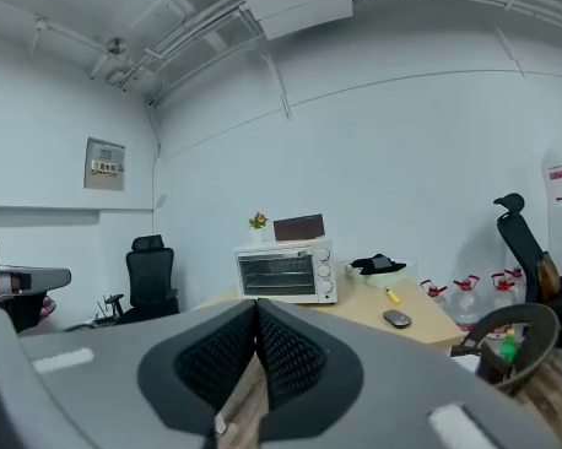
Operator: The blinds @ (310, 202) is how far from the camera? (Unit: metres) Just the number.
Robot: not in frame
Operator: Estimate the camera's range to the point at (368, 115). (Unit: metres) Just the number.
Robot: 1.31
